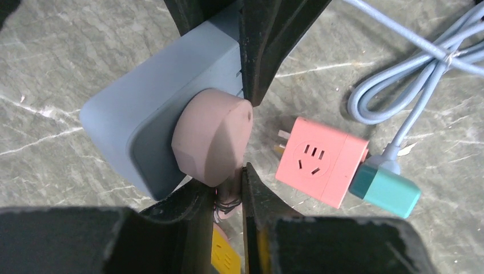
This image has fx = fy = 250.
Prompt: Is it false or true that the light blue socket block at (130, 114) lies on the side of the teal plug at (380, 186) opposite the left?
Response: false

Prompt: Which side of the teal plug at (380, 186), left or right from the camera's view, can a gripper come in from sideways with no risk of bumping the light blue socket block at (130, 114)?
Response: right

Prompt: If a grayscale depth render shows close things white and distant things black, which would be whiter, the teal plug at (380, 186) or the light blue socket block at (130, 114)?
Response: the light blue socket block

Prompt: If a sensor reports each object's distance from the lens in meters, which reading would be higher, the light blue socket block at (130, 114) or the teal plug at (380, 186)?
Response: the teal plug

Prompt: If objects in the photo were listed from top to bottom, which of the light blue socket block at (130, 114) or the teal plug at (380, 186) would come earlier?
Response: the light blue socket block

